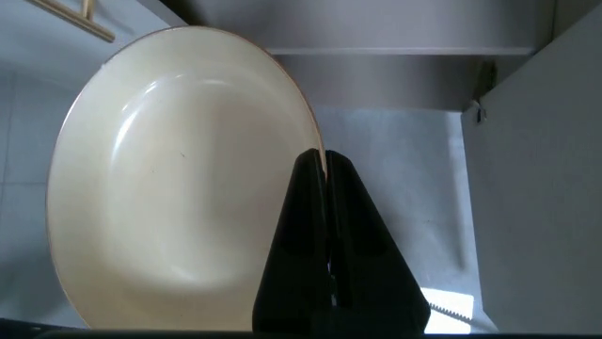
**Question:** What's the camera's distance to the surface at <411, 217>?
**Answer:** 73.0 centimetres

**Question:** what depth is the surface at <131, 232> at
**Answer:** 16.0 centimetres

**Question:** Depth reading at the surface at <487, 212>?
**Answer:** 47.8 centimetres

**Question:** Depth check: which is nearer the camera, the surface at <175, 300> or the surface at <428, 258>?
**Answer:** the surface at <175, 300>

**Question:** In terms of depth, which comes first from the camera: the surface at <400, 63> or the surface at <258, 176>?
**Answer:** the surface at <258, 176>

**Question:** Estimate, in the real 3D scene, the distance from the surface at <411, 217> to the surface at <400, 63>.
**Answer:** 35.2 centimetres

**Question:** How far is the surface at <258, 176> from the surface at <175, 300>?
**Answer:** 7.3 centimetres

**Question:** I'm wondering how far the surface at <428, 258> is from the surface at <487, 212>.
**Answer:** 28.4 centimetres

